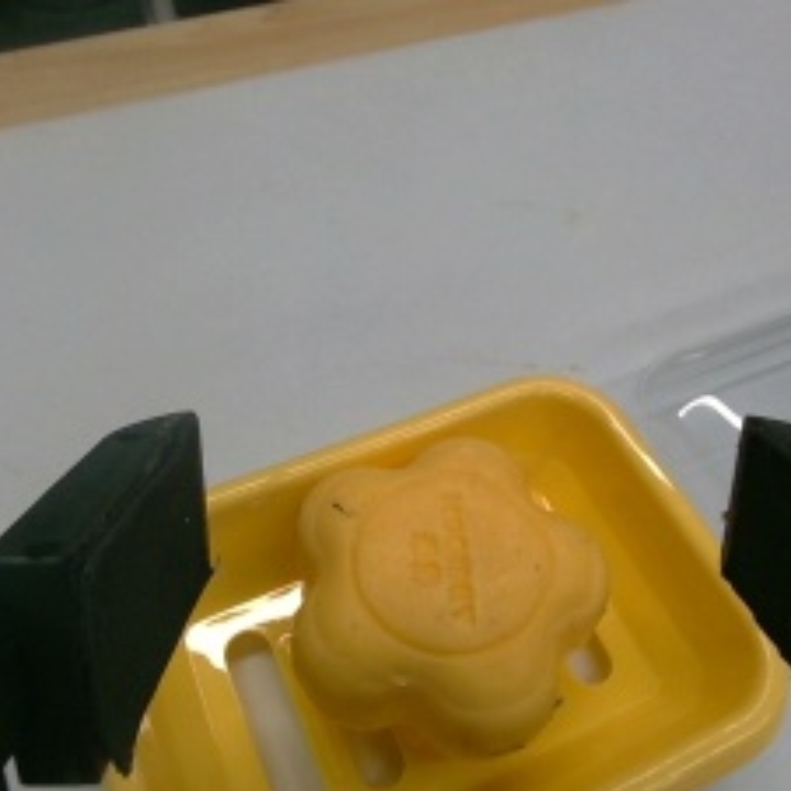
the depth at the yellow flower-shaped soap bar?
Roughly 14.3 centimeters

is the yellow flower-shaped soap bar thinner than 2.6 centimeters across
No

How much is the distance from the yellow flower-shaped soap bar seen at (456, 582) to the yellow soap dish seen at (250, 771)?
Roughly 6.1 centimeters

